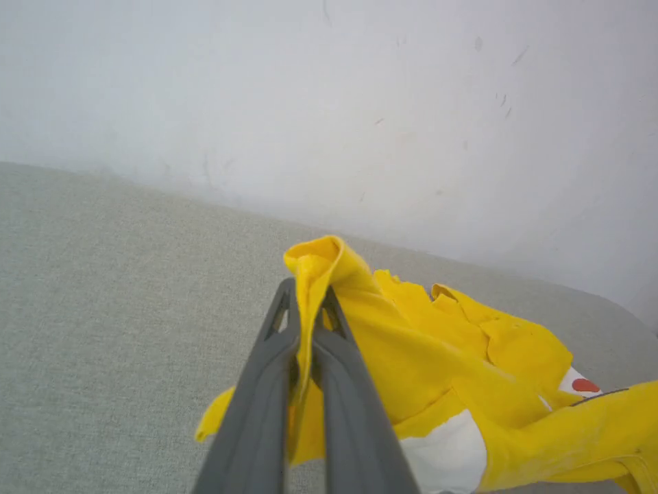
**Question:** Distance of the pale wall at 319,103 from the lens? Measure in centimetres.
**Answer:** approximately 46.8 centimetres

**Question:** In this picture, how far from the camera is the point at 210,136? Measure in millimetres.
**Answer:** approximately 494 millimetres

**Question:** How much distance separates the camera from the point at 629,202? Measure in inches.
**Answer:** approximately 23.6 inches

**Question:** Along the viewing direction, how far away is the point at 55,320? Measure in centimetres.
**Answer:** approximately 24.2 centimetres

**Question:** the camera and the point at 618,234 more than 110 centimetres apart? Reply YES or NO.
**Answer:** NO

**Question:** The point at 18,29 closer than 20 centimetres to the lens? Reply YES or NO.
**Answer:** NO

